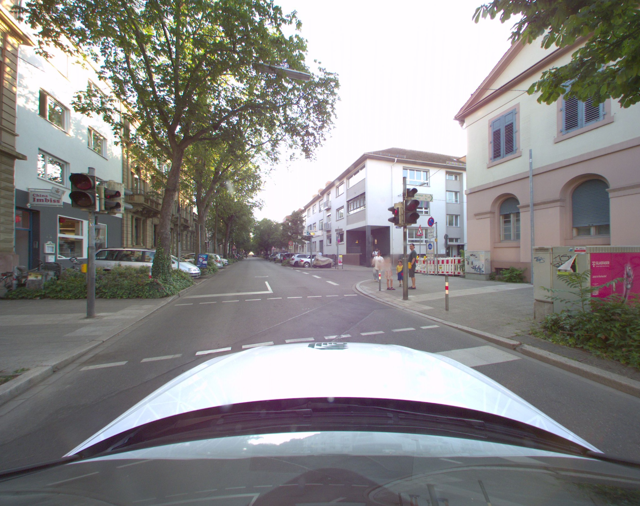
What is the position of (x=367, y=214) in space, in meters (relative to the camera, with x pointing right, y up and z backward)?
(4.20, 3.59, -23.24)

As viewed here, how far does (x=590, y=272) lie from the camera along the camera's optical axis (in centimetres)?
426

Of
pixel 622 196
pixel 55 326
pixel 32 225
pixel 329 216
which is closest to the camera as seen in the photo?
pixel 55 326

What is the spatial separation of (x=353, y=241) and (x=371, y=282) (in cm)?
1729

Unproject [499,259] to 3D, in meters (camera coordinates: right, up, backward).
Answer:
(8.27, -0.36, -11.33)

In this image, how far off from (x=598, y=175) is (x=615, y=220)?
1.62m

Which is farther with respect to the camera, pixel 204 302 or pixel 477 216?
pixel 477 216

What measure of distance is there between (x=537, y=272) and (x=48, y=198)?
17.6 meters

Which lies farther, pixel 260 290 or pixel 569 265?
pixel 260 290

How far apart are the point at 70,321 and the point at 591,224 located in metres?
15.4

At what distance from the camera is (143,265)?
37.5ft

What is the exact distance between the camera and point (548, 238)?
928 centimetres

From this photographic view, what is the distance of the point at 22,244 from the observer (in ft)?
35.9

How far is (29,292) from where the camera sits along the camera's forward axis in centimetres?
705

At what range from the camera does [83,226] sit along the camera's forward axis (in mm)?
13610

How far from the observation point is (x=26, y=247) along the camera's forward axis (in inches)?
435

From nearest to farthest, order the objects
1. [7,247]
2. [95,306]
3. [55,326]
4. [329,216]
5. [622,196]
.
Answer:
[55,326], [95,306], [622,196], [7,247], [329,216]

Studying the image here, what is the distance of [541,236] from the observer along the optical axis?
948 centimetres

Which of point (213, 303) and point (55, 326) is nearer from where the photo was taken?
point (55, 326)

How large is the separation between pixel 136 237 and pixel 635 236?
2840 centimetres

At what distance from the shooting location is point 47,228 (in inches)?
442

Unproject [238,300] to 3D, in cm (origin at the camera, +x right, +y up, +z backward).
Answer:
(-277, -155, -769)

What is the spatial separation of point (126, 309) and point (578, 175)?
1493 centimetres
